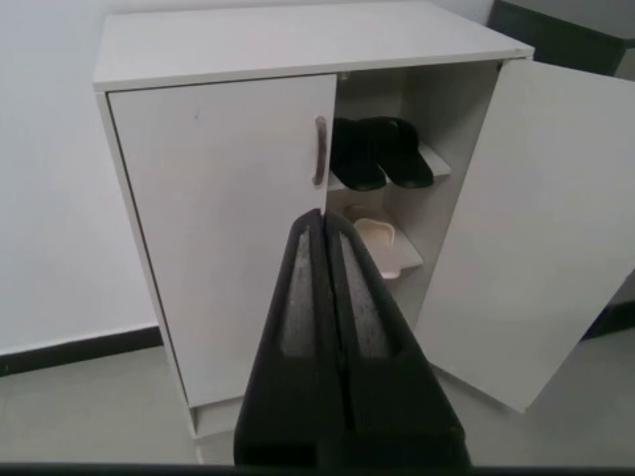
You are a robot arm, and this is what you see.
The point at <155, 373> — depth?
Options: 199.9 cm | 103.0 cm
103.0 cm
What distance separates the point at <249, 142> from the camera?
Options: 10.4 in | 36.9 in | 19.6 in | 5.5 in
19.6 in
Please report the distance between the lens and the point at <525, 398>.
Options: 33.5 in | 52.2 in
33.5 in
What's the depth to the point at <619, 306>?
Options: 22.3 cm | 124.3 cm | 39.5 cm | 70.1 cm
124.3 cm
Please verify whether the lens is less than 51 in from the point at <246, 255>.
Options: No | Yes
Yes
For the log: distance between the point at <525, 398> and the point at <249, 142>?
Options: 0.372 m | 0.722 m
0.722 m
